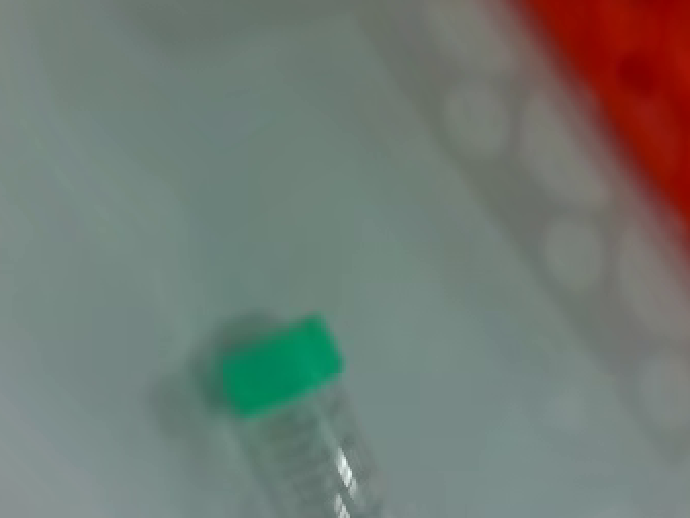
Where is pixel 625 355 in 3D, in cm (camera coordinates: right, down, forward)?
(5.8, 2.0, 25.8)

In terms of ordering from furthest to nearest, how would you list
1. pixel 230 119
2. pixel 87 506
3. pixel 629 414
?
pixel 629 414, pixel 230 119, pixel 87 506

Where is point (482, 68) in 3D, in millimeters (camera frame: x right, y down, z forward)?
(28, -39, 256)

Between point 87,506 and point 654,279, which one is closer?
point 87,506

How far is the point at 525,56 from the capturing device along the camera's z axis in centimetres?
26.2

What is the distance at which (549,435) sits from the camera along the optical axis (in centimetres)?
24.4

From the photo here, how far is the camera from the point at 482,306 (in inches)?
9.58

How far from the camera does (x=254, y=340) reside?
218 mm

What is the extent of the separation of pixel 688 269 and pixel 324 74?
94 mm

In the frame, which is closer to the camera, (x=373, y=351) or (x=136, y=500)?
(x=136, y=500)

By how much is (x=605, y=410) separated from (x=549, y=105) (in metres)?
0.064

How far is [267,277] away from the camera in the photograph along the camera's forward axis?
0.726 ft

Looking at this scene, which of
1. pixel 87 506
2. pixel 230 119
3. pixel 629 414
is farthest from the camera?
pixel 629 414

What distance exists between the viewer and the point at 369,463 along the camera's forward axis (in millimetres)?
224

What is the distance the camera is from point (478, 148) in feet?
0.823

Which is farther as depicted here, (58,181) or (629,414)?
(629,414)

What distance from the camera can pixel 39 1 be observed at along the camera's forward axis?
212mm

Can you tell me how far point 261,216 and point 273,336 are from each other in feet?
0.097

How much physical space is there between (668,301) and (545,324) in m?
0.034

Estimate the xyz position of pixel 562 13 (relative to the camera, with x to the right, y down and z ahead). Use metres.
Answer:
(0.045, -0.052, 0.260)

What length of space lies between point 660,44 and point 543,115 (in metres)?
0.032

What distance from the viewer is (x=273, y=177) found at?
22.6 cm
